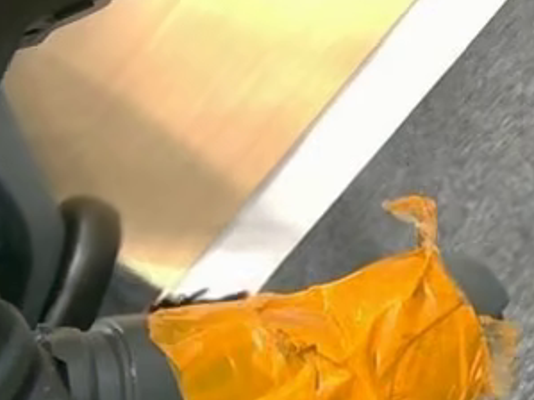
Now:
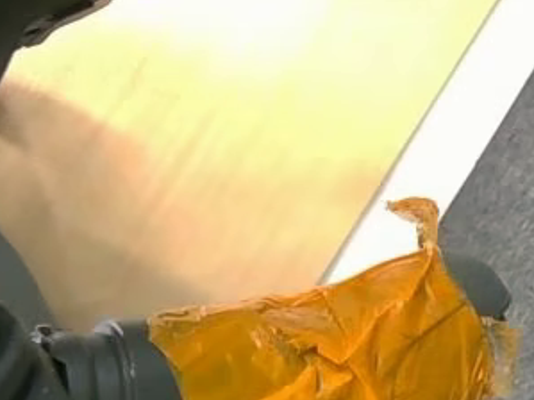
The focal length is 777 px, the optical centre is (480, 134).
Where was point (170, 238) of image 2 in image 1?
[150, 81]
